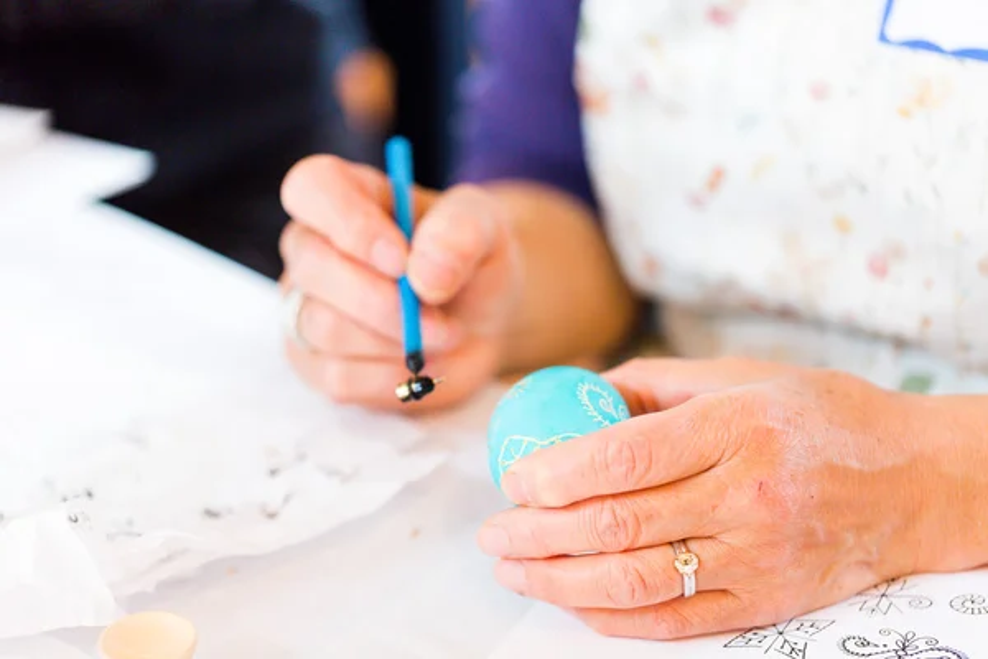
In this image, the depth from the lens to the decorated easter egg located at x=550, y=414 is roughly 19.8 in.
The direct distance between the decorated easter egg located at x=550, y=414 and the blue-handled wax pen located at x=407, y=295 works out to 3.9 in.
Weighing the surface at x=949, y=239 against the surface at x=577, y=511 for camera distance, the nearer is the surface at x=577, y=511.
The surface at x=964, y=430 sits 20.3 in from the camera.
